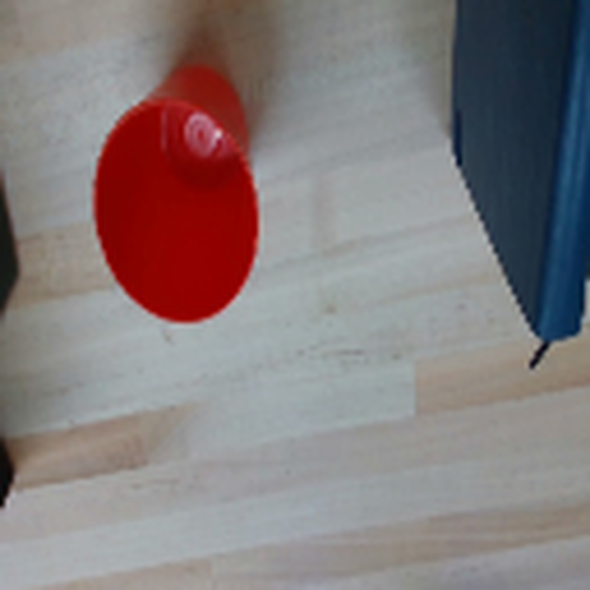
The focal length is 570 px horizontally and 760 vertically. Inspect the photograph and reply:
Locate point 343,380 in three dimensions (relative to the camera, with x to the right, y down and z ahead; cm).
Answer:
(3.3, 4.5, 39.7)

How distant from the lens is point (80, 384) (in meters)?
0.395

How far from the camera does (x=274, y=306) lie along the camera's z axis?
37.6 centimetres

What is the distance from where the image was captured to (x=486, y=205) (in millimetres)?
271

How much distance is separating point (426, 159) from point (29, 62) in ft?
0.752

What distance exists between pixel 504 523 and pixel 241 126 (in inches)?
12.32

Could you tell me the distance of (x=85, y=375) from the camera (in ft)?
1.288

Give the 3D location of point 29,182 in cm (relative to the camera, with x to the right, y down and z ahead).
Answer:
(-15.9, -5.0, 34.3)

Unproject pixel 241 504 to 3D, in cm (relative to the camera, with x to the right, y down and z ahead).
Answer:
(-4.1, 12.1, 43.6)

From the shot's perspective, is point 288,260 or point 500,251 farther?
point 288,260

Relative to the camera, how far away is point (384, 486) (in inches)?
16.98

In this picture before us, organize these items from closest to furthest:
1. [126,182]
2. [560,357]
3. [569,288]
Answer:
[569,288]
[126,182]
[560,357]

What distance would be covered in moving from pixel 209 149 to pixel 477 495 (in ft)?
0.911

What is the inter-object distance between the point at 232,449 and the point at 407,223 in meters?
0.177

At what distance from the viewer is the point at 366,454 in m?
0.420

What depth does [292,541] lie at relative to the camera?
0.450 m

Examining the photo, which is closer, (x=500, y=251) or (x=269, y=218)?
(x=500, y=251)

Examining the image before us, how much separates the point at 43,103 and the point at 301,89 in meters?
0.147

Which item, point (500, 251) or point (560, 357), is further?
point (560, 357)

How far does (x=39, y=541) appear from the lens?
0.447 m

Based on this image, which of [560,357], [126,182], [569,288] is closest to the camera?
[569,288]

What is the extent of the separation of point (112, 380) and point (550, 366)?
30.1 cm

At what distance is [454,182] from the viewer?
345 mm
